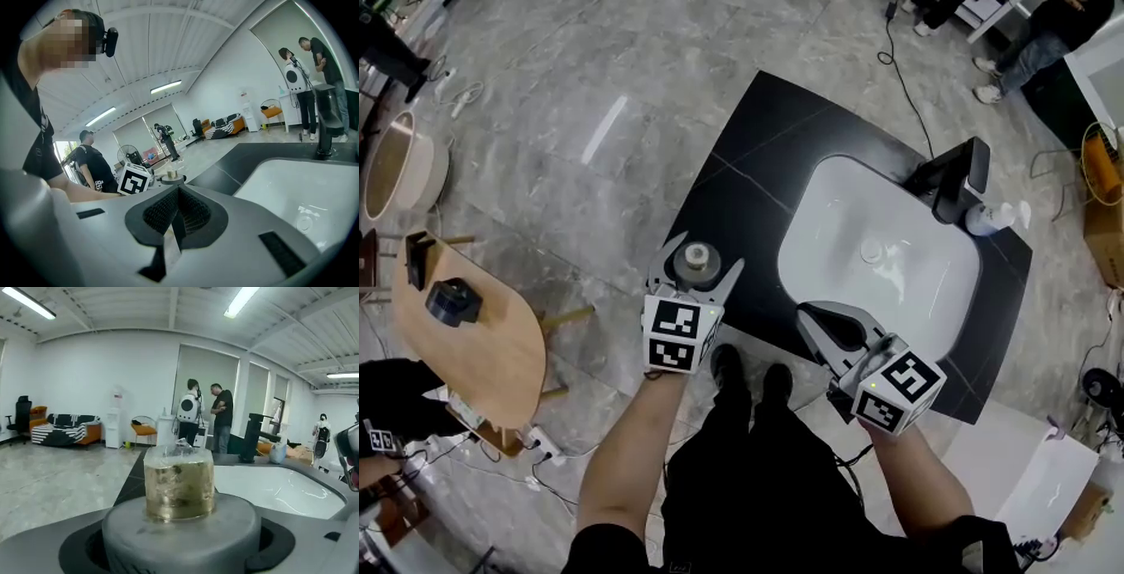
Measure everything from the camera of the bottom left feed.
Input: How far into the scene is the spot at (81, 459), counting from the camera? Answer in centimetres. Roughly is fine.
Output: It's about 184 cm away.
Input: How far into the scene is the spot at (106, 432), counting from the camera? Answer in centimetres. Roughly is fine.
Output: It's about 252 cm away.
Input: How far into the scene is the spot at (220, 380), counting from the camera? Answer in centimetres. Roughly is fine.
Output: It's about 299 cm away.
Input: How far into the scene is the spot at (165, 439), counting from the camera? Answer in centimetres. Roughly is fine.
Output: It's about 240 cm away.
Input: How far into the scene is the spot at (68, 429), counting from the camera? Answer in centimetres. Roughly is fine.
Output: It's about 209 cm away.
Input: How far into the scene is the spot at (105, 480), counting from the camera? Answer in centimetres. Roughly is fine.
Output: It's about 141 cm away.
